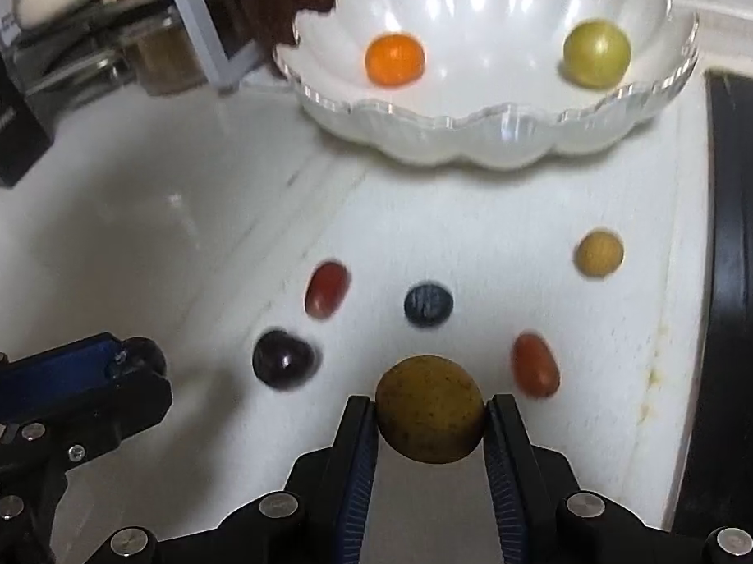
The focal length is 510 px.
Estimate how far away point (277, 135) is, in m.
0.36
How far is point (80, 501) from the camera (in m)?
0.19
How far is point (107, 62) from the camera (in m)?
0.48
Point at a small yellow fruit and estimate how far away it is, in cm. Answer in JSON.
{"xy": [598, 253], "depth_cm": 22.5}
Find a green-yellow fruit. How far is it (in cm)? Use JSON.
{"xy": [596, 54], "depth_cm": 30.0}
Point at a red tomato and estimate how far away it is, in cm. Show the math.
Position in the image: (534, 364)
Edges: (521, 333), (545, 398)
Apparent size = sqrt((545 - 521)^2 + (398 - 333)^2) = 69 px
Physical size: about 2.9 cm
Distance from the camera = focal length * physical size / apparent size = 510 * 2.9 / 69 = 21.4 cm
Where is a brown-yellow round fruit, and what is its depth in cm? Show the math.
Position in the image: (432, 407)
Edges: (376, 409), (485, 409)
Apparent size = 485 - 376 = 109 px
Physical size: about 2.6 cm
Distance from the camera = focal length * physical size / apparent size = 510 * 2.6 / 109 = 12.2 cm
